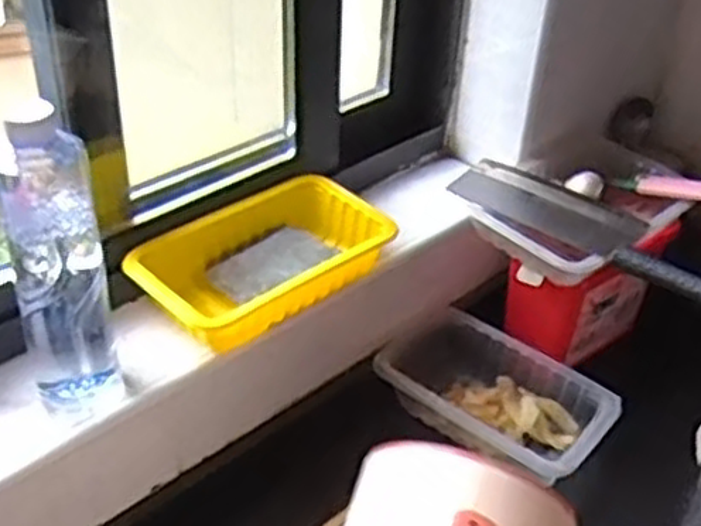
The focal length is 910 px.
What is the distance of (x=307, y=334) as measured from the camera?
2.842 ft

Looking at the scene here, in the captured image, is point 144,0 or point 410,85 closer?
point 410,85

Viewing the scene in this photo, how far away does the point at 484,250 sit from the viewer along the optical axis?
883 millimetres

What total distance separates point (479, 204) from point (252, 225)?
0.701 ft

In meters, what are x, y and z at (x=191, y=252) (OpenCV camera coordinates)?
(-0.139, -0.009, 0.796)

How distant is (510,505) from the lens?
587 millimetres

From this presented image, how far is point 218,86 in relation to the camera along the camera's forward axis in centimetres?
192.1

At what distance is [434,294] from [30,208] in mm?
419

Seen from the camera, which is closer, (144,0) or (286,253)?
(286,253)

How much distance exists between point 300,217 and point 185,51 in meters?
1.127

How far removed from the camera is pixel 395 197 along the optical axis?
919mm

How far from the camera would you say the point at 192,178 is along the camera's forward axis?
2.638 feet

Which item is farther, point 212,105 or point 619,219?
point 212,105

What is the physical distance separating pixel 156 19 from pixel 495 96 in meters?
1.101

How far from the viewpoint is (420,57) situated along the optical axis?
3.312ft

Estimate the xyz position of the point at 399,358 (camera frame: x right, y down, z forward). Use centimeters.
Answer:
(4.9, 9.7, 91.6)

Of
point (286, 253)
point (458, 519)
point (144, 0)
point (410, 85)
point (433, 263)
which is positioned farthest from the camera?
point (144, 0)

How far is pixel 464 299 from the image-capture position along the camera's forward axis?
37.14 inches

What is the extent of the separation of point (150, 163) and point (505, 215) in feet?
4.076

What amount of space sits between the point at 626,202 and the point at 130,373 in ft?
1.679

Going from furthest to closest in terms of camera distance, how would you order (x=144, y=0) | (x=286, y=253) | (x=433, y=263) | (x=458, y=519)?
1. (x=144, y=0)
2. (x=433, y=263)
3. (x=286, y=253)
4. (x=458, y=519)

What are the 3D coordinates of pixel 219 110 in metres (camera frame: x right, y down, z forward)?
(-0.277, -0.323, 1.938)

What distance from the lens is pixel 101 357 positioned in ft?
2.240
